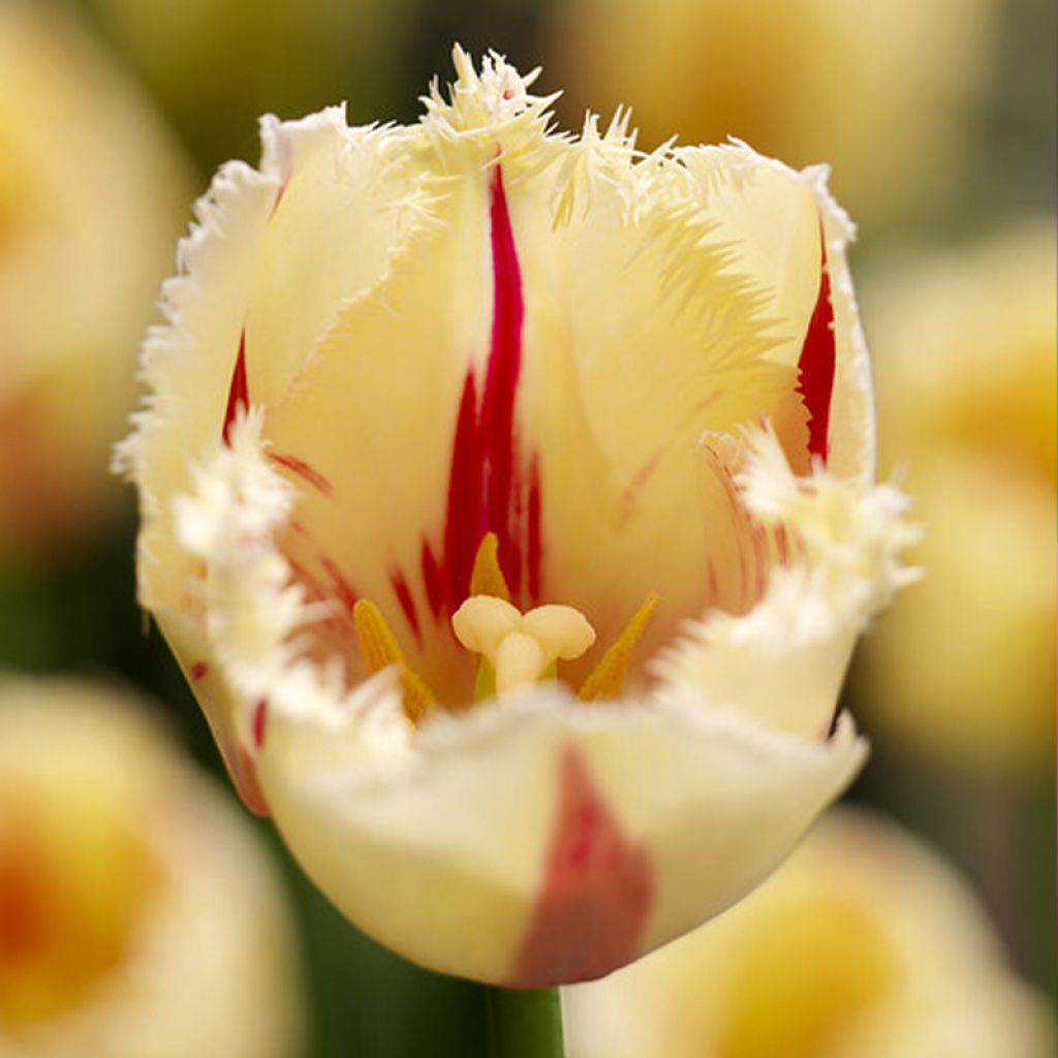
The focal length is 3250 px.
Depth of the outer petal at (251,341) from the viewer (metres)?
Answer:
0.217
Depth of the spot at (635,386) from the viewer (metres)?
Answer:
0.232
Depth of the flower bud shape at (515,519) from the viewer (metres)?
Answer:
0.238
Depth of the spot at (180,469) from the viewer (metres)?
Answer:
0.211
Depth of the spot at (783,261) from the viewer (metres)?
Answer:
0.223
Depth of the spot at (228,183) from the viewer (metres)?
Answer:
0.212
